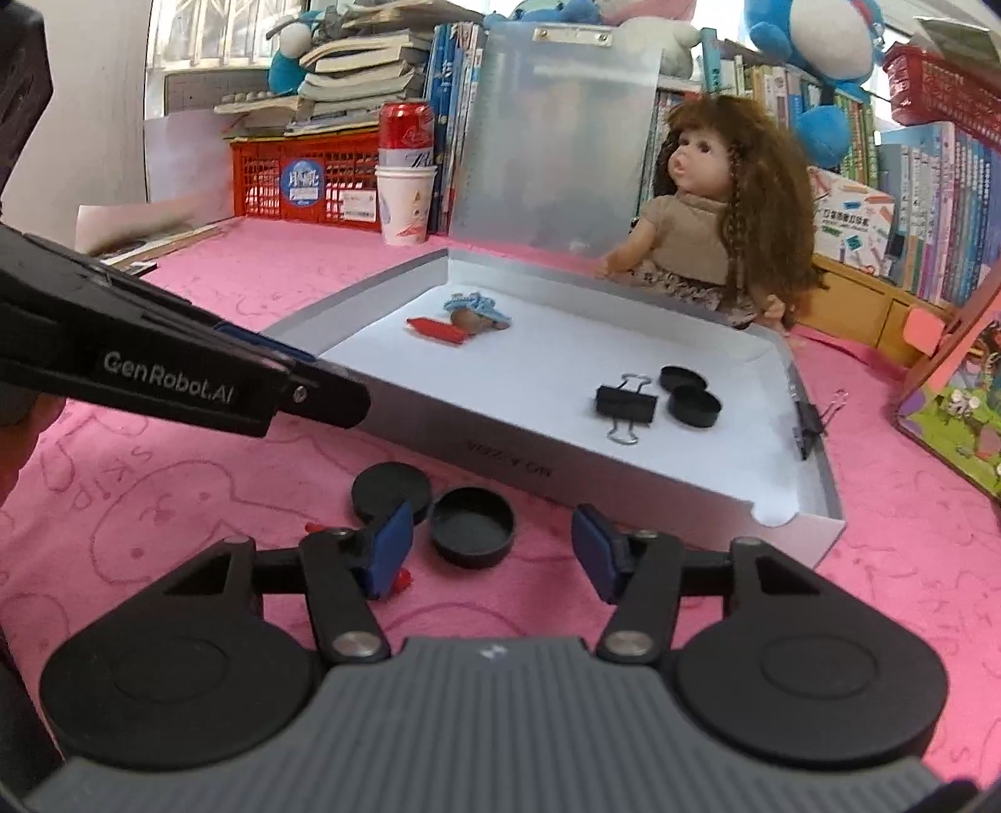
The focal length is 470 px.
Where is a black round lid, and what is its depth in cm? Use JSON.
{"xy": [474, 527], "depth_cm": 16.3}
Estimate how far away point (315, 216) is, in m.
0.65
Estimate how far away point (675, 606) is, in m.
0.07
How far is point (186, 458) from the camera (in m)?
0.19
